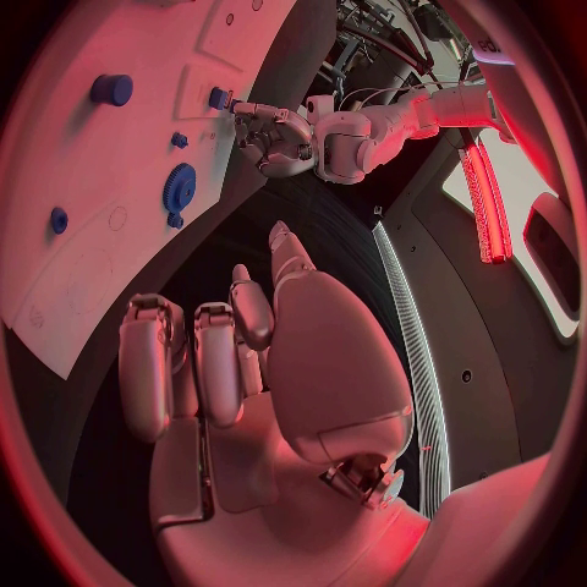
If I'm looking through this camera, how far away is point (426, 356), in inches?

43.4 in

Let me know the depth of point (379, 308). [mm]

1430 mm

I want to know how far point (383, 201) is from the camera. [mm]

2546 mm

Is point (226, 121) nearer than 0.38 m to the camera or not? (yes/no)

Yes

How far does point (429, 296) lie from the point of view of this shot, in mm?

1291 mm

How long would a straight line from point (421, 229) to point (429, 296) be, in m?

0.882 m

